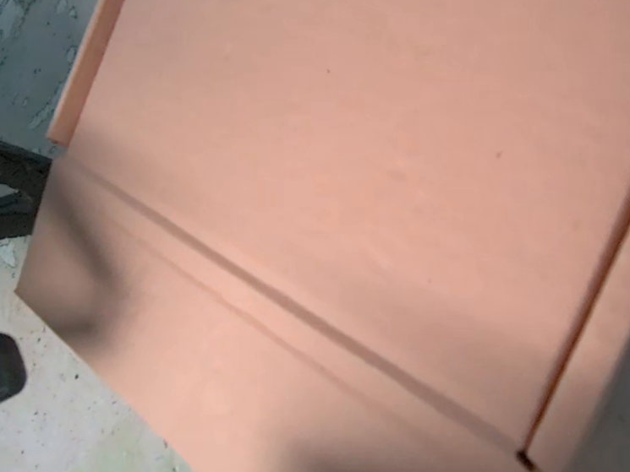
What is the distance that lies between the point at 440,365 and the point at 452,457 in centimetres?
1.4

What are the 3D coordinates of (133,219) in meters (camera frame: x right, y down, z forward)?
(-0.044, -0.004, 0.148)

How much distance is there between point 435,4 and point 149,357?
0.096 metres

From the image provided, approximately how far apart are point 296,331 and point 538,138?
56mm

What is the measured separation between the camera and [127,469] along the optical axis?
0.657 feet

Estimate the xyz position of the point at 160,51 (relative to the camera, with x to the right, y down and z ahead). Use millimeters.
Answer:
(-38, -44, 151)

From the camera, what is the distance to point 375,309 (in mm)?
104

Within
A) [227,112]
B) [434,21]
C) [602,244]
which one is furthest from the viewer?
[227,112]

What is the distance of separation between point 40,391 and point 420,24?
0.201 m

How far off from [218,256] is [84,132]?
0.208ft

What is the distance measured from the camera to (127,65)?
15.9 cm

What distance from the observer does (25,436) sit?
0.776ft

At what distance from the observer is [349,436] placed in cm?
10.4

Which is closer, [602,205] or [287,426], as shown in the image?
[602,205]

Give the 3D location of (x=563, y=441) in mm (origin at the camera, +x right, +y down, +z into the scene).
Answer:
(38, 29, 83)

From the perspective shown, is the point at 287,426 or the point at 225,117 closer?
the point at 287,426

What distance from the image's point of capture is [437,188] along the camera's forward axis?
3.92 inches

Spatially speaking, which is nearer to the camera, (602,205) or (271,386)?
(602,205)

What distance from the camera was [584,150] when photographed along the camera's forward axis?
0.281ft

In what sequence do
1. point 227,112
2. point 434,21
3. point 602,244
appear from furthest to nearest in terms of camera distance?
point 227,112 → point 434,21 → point 602,244

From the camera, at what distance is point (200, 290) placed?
0.429 ft

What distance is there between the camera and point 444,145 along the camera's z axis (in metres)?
0.100

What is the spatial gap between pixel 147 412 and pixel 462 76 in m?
0.097
